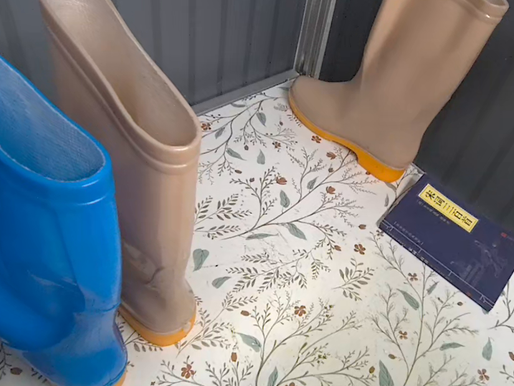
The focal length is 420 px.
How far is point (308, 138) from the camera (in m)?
0.68
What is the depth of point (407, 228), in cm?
60.1
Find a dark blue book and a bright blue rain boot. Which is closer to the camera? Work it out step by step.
Dark blue book: at (467, 249), depth ~ 59.8 cm
Bright blue rain boot: at (6, 176), depth ~ 18.9 cm
Depths: 18.9 < 59.8
Closer to the camera: bright blue rain boot
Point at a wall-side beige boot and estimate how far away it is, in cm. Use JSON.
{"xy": [442, 9], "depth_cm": 49.6}
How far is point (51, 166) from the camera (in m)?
0.20
